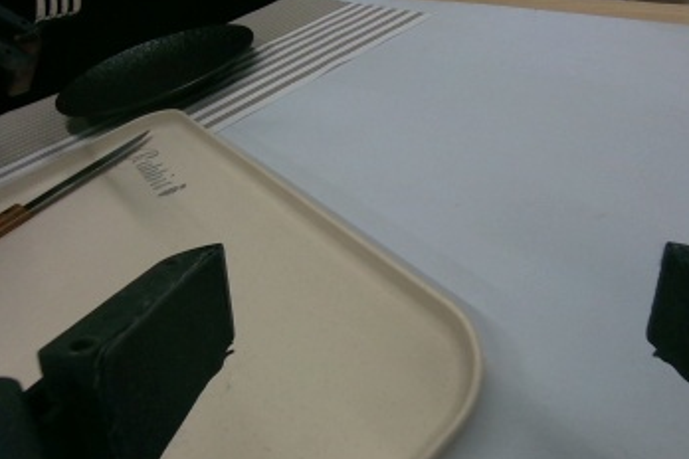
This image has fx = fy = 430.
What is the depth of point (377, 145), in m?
0.292
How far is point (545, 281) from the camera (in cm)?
18.6
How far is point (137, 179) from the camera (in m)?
0.316
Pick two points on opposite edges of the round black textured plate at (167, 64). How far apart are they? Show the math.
Real span ≈ 20.0 cm
Opposite edges: (59, 107), (251, 35)
Apparent span = √((251 - 59)² + (107 - 35)²) = 205 px
